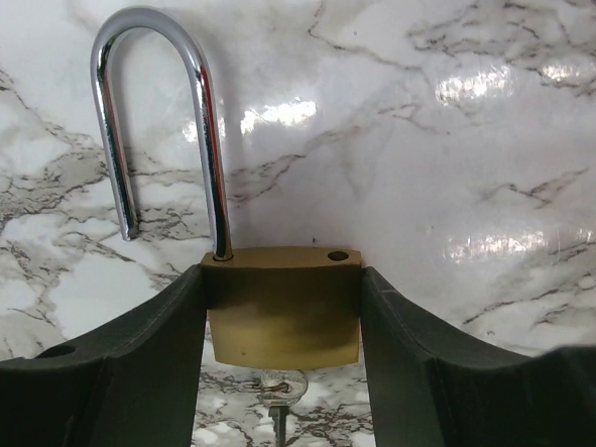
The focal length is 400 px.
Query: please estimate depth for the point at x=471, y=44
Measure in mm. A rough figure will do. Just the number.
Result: 122
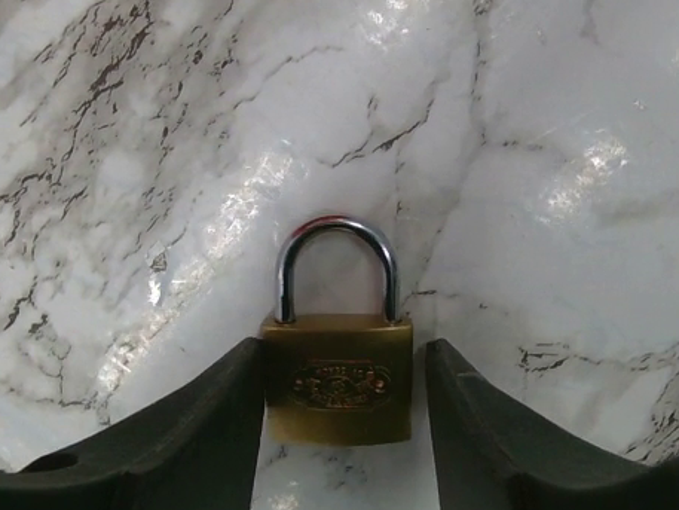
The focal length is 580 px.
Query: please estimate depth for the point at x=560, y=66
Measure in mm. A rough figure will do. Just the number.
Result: 137
